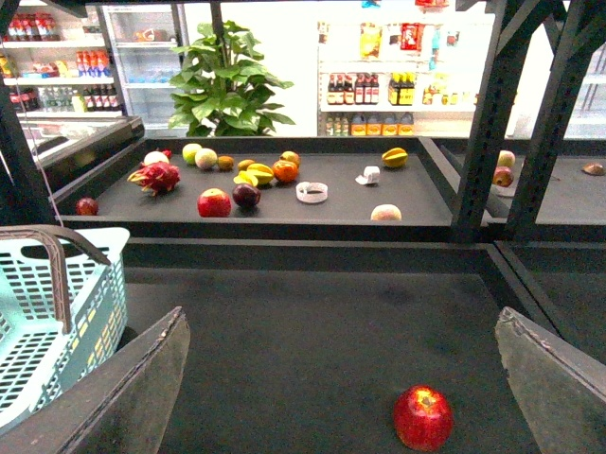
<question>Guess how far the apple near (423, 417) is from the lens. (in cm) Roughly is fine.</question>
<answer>48cm.</answer>
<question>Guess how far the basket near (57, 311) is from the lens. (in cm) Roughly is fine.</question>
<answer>43cm.</answer>
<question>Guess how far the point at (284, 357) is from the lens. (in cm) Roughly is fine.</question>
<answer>65cm.</answer>
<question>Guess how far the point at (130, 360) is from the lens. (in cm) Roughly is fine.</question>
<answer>8cm.</answer>
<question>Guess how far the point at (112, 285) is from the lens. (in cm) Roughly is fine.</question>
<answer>60cm.</answer>
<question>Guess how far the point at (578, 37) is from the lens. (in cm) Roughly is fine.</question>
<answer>65cm.</answer>
